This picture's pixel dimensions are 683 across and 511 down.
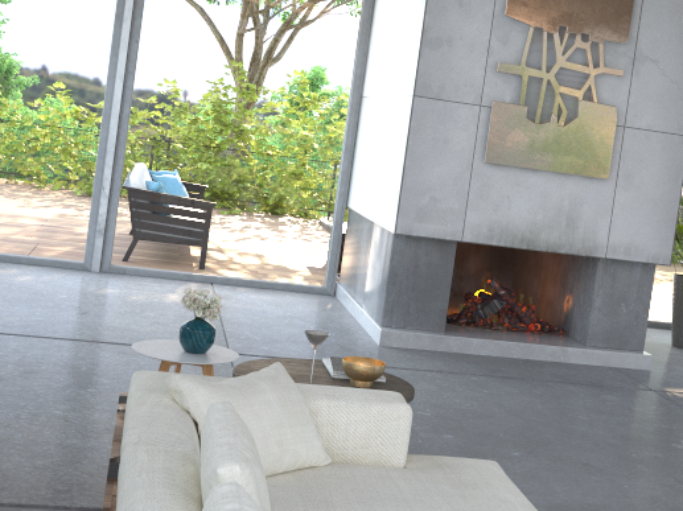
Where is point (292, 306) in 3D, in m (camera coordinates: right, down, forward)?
(-0.37, 0.40, 9.20)

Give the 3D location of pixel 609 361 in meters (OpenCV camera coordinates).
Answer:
(1.91, 0.76, 8.29)

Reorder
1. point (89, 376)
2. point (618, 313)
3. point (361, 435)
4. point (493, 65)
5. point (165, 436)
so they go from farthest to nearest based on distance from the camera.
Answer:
point (618, 313), point (493, 65), point (89, 376), point (361, 435), point (165, 436)

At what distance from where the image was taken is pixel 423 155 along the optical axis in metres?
7.90

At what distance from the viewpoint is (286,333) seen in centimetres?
806

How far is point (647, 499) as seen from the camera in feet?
16.8

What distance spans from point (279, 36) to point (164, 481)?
23.7 ft

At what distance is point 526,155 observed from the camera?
7.96 m

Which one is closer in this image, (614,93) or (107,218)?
(614,93)

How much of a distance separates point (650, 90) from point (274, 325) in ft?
10.2

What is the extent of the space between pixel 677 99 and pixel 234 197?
3.78 metres

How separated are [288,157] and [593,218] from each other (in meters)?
2.91

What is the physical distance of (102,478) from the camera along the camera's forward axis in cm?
460

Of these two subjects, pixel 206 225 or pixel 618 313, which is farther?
pixel 206 225

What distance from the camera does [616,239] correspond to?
8.18 metres

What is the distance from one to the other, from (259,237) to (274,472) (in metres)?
6.26

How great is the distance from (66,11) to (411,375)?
4.42 meters

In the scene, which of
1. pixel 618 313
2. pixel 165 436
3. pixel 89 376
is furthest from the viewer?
pixel 618 313

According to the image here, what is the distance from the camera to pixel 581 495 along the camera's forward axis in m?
5.07

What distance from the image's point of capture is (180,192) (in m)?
9.83

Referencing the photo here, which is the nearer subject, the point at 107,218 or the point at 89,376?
the point at 89,376

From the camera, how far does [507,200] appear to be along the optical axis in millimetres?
8026

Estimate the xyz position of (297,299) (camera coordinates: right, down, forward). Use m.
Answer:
(-0.35, 0.35, 9.64)
